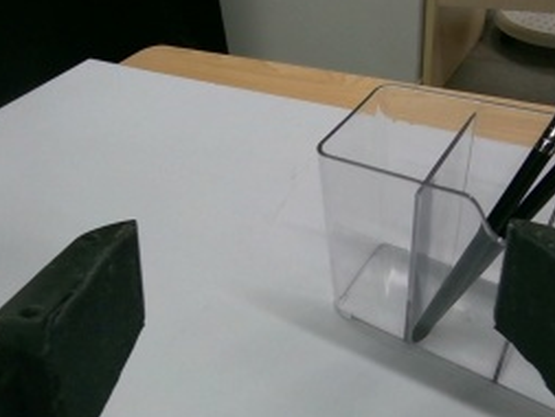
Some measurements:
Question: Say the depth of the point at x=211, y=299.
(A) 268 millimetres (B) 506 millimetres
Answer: A

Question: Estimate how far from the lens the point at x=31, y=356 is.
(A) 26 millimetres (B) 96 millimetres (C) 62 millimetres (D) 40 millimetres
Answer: C

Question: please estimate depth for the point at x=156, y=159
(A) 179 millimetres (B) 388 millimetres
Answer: B

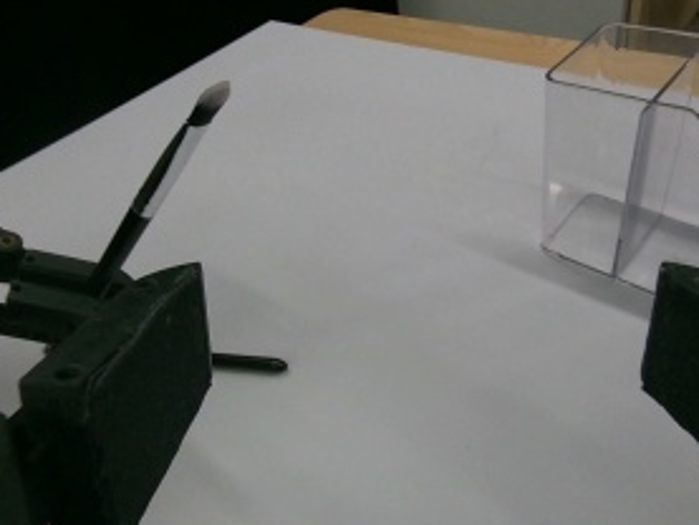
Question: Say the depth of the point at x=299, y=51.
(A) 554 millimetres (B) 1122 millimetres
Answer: A

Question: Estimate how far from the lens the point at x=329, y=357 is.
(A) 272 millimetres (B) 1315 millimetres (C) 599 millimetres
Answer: A

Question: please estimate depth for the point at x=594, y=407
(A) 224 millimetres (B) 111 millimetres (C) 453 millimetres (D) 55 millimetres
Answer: A

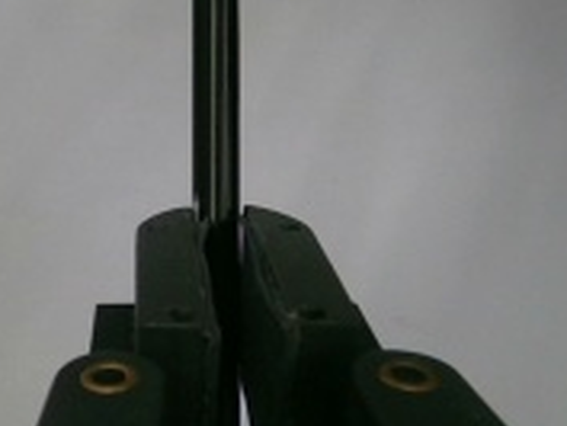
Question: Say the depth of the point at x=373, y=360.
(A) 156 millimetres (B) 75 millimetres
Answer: B

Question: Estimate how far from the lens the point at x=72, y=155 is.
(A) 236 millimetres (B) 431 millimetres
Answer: A

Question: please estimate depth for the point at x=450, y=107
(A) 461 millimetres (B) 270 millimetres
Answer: B

